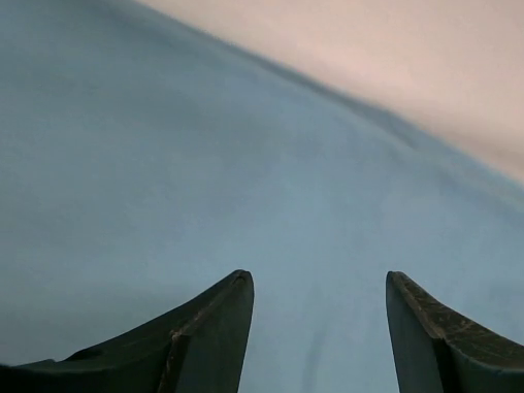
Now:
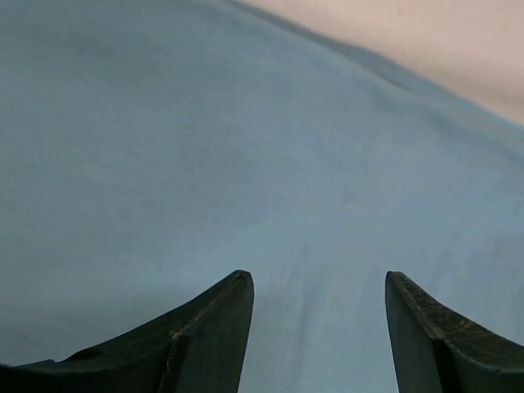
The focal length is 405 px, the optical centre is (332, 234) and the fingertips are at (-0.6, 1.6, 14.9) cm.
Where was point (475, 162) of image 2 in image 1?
[472, 214]
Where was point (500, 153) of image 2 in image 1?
[496, 206]
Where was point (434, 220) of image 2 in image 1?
[433, 265]
